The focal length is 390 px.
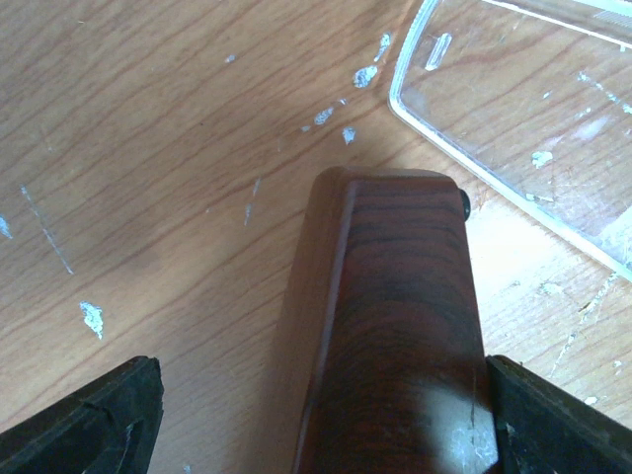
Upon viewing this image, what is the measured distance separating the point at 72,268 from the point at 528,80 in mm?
148

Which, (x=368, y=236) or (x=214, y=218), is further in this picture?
(x=214, y=218)

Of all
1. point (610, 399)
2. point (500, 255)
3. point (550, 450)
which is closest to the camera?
point (550, 450)

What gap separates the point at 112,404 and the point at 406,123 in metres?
0.100

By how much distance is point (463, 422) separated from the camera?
3.07 inches

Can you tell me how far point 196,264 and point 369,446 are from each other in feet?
0.248

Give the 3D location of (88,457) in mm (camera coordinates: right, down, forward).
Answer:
(-39, 38, 67)

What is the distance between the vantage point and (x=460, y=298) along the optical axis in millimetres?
83

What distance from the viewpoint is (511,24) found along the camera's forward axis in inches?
4.13

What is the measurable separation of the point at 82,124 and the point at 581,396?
0.197m

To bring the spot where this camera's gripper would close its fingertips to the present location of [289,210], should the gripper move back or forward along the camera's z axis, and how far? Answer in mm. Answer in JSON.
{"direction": "forward", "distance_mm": 23}

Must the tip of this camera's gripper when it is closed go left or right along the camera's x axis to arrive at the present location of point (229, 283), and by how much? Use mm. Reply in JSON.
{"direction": "left", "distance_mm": 28}

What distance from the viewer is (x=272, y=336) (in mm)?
132

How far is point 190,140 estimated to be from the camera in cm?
11.0

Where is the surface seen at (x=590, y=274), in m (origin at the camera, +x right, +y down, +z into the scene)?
(0.095, 0.012, 0.131)

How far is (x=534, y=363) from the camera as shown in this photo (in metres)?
0.142

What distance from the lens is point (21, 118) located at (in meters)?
0.106

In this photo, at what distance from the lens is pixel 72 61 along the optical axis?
0.335ft

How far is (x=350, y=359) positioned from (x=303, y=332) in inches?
0.69

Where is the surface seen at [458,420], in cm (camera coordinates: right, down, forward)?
(3.0, 3.7, 7.8)

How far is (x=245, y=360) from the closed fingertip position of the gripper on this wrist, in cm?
4.7

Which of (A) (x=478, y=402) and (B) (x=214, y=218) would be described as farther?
(B) (x=214, y=218)

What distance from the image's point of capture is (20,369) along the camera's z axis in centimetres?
13.1

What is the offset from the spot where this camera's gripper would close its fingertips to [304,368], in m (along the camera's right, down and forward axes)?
(-0.003, -0.007, -0.014)

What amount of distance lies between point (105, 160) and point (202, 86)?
0.036 m

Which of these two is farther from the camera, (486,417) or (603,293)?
(603,293)

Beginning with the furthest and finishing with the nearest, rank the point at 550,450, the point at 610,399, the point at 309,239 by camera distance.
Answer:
the point at 610,399 → the point at 309,239 → the point at 550,450
